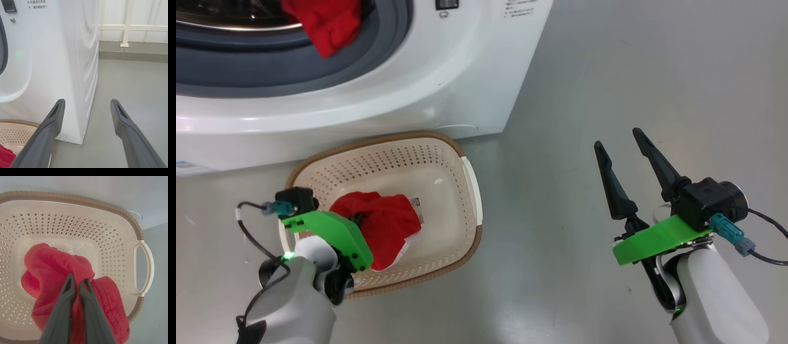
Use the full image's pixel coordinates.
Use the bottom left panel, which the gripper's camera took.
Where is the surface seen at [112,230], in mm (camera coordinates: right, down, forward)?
(57, -62, 236)

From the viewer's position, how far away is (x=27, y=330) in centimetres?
18.1

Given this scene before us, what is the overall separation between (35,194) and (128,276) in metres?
0.215

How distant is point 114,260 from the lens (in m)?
0.247

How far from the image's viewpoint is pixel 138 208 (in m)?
0.220

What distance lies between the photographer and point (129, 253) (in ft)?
0.718

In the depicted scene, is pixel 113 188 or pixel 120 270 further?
pixel 120 270

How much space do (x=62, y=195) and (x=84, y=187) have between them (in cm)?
3.9

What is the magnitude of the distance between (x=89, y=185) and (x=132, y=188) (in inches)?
2.49

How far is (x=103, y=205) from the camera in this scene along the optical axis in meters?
0.197

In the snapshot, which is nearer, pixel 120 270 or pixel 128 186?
pixel 128 186

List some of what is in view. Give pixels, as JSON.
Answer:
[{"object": "cream basket", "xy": [58, 211]}, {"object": "red garment", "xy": [53, 262]}]

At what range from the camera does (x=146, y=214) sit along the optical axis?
24.2 centimetres

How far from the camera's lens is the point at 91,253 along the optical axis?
11.92 inches

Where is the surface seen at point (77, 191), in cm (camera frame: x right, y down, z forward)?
(-0.9, -10.9, 17.6)

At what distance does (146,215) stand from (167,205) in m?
0.050

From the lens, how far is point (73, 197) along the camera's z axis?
0.607ft

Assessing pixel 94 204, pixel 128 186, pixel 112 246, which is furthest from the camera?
pixel 112 246
